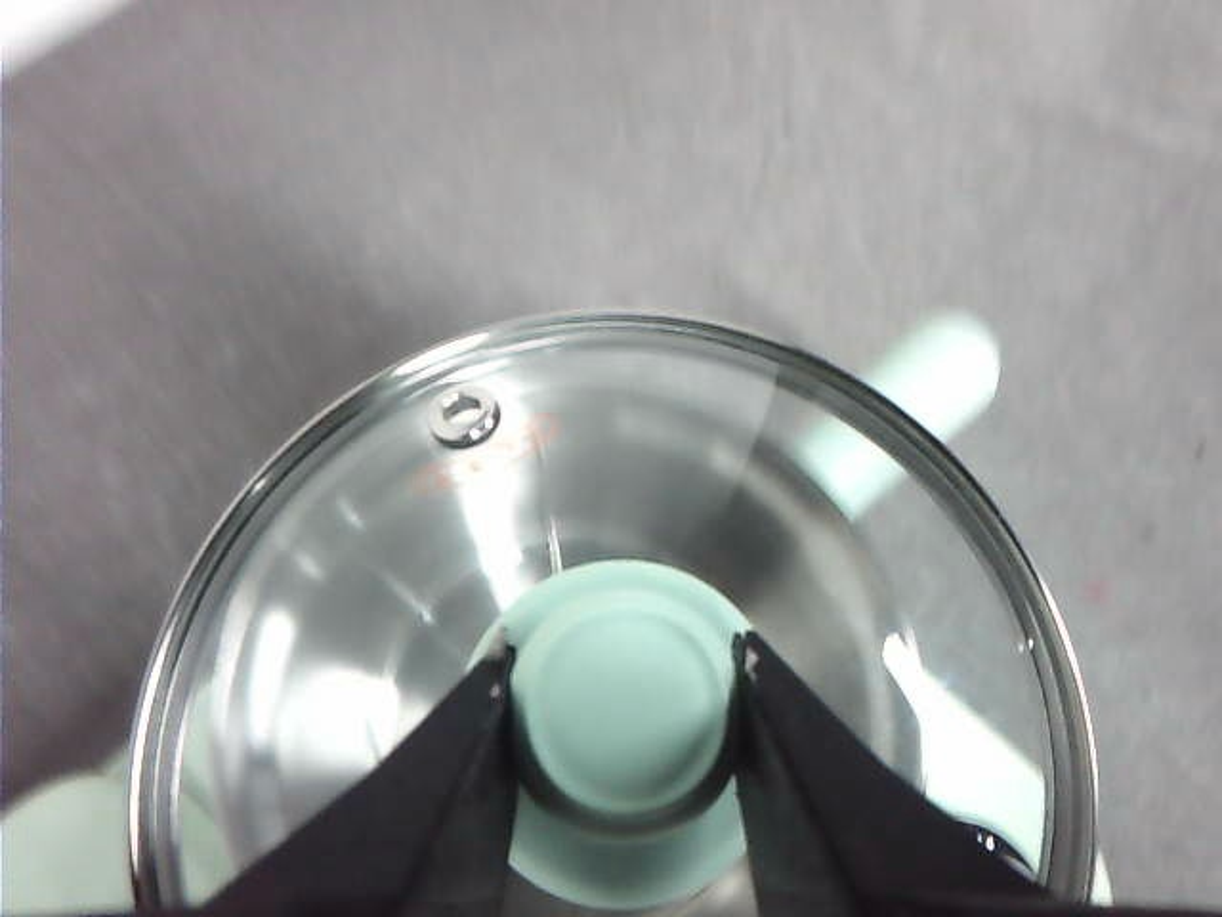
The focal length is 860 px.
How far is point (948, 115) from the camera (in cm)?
45.4
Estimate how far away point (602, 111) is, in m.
0.435
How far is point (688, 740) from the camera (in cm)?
11.2
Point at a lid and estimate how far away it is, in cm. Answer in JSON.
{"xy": [617, 491], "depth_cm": 19.3}
